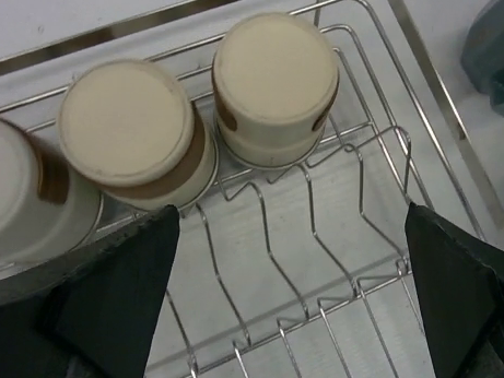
[request] If you had to nudge the cream cup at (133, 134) into the gripper's reach, which direction, left or right, in the camera frame would you nudge it?
[reply] right
[request] Stitching this image onto the right end of a panorama, would the cream cup sit nearer the stitch line than the far edge?
[reply] yes
